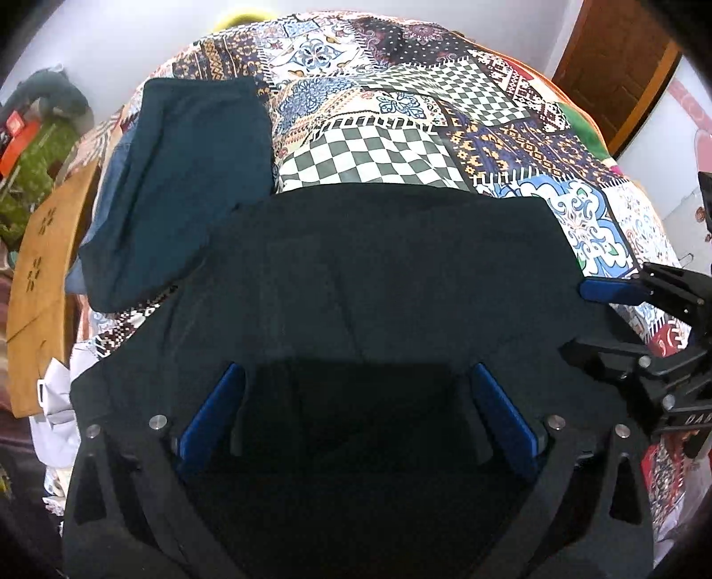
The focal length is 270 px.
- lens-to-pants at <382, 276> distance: 0.130 meters
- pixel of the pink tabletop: Pink tabletop not found
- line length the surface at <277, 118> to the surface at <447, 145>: 0.234 meters
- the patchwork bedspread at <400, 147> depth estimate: 0.211 meters
